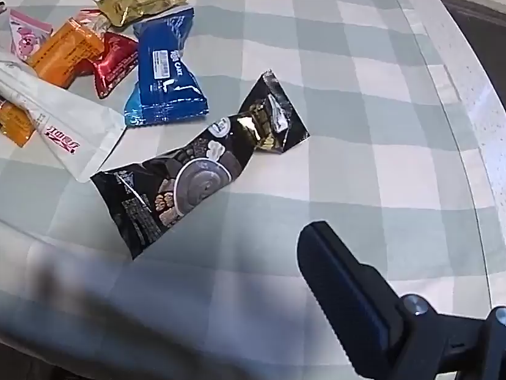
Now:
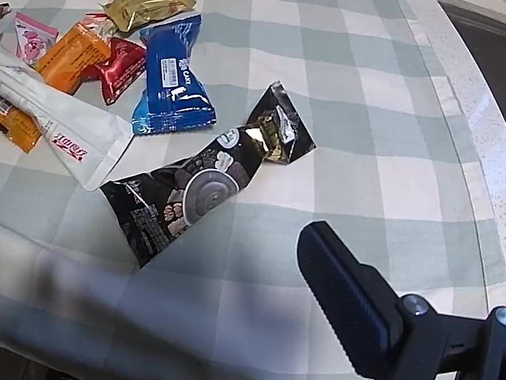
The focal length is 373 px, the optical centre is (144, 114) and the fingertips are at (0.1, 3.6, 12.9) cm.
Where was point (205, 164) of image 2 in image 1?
[196, 153]
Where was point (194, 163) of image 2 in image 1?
[184, 153]
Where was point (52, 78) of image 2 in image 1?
[46, 73]
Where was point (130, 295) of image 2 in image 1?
[122, 285]
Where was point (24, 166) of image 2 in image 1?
[18, 160]
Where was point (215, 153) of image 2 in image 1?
[206, 142]
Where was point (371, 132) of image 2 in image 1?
[367, 120]
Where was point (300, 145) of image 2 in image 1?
[293, 134]
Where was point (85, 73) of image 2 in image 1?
[78, 68]
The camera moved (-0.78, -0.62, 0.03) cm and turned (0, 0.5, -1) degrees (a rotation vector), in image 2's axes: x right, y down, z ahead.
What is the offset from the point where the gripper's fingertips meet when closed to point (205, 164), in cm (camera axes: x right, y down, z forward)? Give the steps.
Same point in image 1: (196, 153)
Lens distortion: small
With the camera's turn undone = (196, 153) rotated by (0, -0.5, 1) degrees = (192, 154)
Shift in x = 192 - 205 = -13 px
Pixels from centre = 192 - 144 = 48 px
Depth = (focal length * move right - pixels from centre * move ahead) / shift = (373 * (-0.78) - 48 * 0.03) / (-13) = (-290.94 - 1.44) / (-13) = -292.38 / (-13) = 22.5 cm
Right of the camera = (x - centre x) * depth / focal length = (205 - 144) * 22.5 / 373 = 3.7 cm
Down from the camera = (y - centre y) * depth / focal length = (164 - 114) * 22.5 / 373 = 3.0 cm
From the fingertips = (right, down, depth) - fingertips = (3.7, 3.0, 22.5) - (0.1, 3.6, 12.9) = (3.6, -0.6, 9.6) cm
Between the fingers? no
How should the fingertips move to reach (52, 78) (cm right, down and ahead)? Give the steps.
Same point in image 1: (46, 73)
Lens distortion: small
With the camera's turn undone = (46, 73) rotated by (0, -0.5, 1) degrees = (43, 71)
Shift in x = 43 - 52 = -9 px, too small to triangulate
Depth by eye ≈ 30.0 cm
Right of the camera ≈ -7.6 cm
Down from the camera ≈ -2.9 cm
From the fingertips = (right, down, depth) - fingertips = (-7.6, -2.9, 30.0) - (0.1, 3.6, 12.9) = (-7.7, -6.5, 17.1) cm
Between the fingers? no
